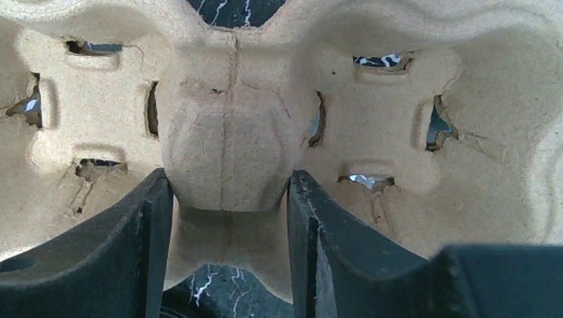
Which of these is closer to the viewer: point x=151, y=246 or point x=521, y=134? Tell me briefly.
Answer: Point x=151, y=246, I think.
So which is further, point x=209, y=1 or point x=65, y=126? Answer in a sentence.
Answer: Point x=209, y=1, it's more distant.
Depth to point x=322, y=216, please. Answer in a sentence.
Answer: It's roughly 10.3 cm from the lens.
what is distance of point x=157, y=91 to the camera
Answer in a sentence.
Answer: It's about 16.1 cm away.
